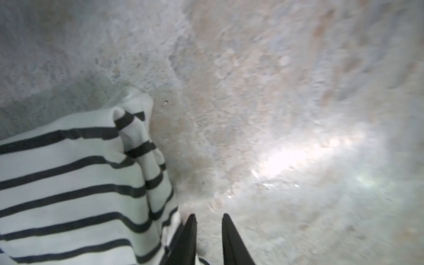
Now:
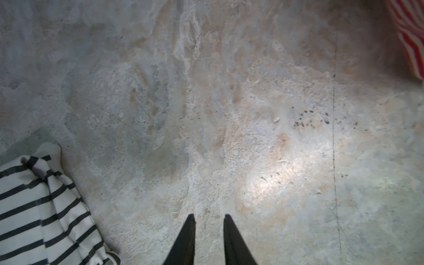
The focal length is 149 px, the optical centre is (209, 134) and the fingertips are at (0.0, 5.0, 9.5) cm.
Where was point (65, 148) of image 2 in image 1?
[159, 104]
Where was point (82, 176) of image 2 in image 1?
[180, 153]
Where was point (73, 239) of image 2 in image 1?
[165, 243]
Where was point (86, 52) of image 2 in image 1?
out of view
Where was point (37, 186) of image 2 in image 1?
[133, 166]
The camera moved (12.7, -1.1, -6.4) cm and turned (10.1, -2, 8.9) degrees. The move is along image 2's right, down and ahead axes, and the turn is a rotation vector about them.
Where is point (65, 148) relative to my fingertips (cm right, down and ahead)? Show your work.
In image 1: (159, 104)
Lens distortion: small
Without the rotation = (159, 104) rotated by (-10.1, 2, -8.9) degrees = (164, 138)
Disparity in x = 164 − 65 = 99 px
Pixels from centre = 164 − 209 = -45 px
Depth = (focal length × move right − pixels from centre × move ahead) ÷ disparity = (149 × 12.7 − (-45) × (-6.4)) ÷ 99 = (1892.3 − 288) ÷ 99 = 1604.3 ÷ 99 = 16.2 cm
Right of the camera = (x − centre x) × depth ÷ focal length = (65 − 209) × 16.2 ÷ 149 = -15.7 cm
Down from the camera = (y − centre y) × depth ÷ focal length = (148 − 134) × 16.2 ÷ 149 = 1.5 cm
From the fingertips = (right, down, depth) − fingertips = (-15.7, 1.5, 16.2) − (0.0, 5.0, 9.5) = (-15.7, -3.5, 6.7) cm
Between the fingers? no
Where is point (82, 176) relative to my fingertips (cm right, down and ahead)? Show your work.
In image 1: (180, 153)
Lens distortion: small
Without the rotation = (180, 153) rotated by (-10.1, 2, -8.9) degrees = (190, 184)
Disparity in x = 190 − 82 = 108 px
Pixels from centre = 190 − 209 = -19 px
Depth = (focal length × move right − pixels from centre × move ahead) ÷ disparity = (149 × 12.7 − (-19) × (-6.4)) ÷ 108 = (1892.3 − 121.6) ÷ 108 = 1770.7 ÷ 108 = 16.4 cm
Right of the camera ≈ -14.0 cm
Down from the camera ≈ 4.3 cm
From the fingertips = (right, down, depth) − fingertips = (-14.0, 4.3, 16.4) − (0.0, 5.0, 9.5) = (-14.0, -0.7, 6.9) cm
Between the fingers? no
